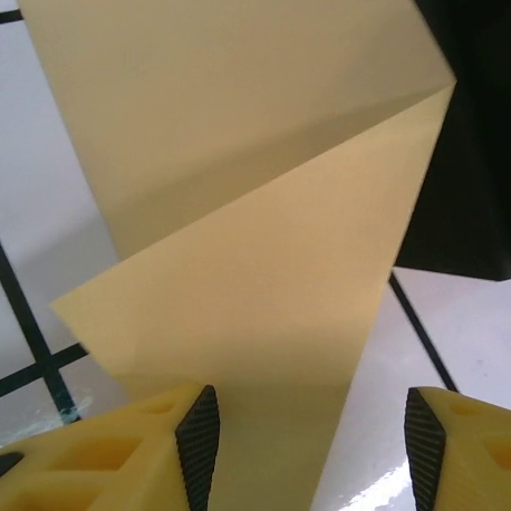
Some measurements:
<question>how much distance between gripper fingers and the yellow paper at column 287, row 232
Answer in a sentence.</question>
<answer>The Euclidean distance from the gripper fingertips to the yellow paper at column 287, row 232 is 0.037 meters.</answer>
